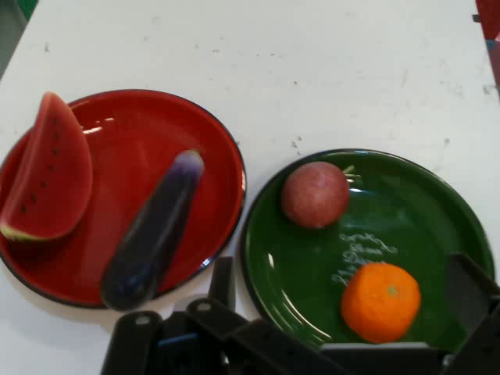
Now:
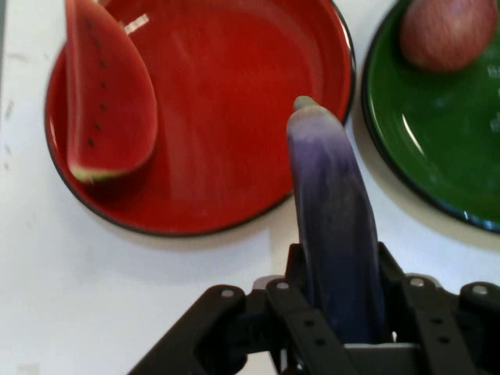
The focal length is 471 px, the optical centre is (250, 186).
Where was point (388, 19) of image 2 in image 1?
[276, 180]
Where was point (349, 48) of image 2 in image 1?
[243, 189]
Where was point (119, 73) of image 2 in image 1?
[67, 162]
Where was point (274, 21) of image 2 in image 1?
[200, 157]
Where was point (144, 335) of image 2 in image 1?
out of view
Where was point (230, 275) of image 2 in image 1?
[101, 346]
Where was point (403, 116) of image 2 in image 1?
[271, 251]
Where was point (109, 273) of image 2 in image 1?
[0, 320]
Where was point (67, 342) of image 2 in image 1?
out of view
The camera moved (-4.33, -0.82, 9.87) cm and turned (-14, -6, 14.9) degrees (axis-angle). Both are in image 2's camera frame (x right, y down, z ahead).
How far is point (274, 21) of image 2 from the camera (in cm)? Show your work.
Match in image 1: (200, 157)
Lens distortion: small
Without the rotation = (200, 157) rotated by (14, 6, -14.9) degrees = (227, 47)
Shift in x = 227 − 274 = -47 px
Pixels from centre = 227 − 250 = -23 px
Depth = (focal length × move right − pixels from centre × move ahead) / shift = (471 × (-4.33) − (-23) × 9.87) / (-47) = (-2039.43 − (-227.01)) / (-47) = -1812.42 / (-47) = 38.6 cm
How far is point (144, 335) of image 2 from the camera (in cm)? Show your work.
Match in image 1: out of view, so can't triangulate
Depth by eye ≈ 35.1 cm
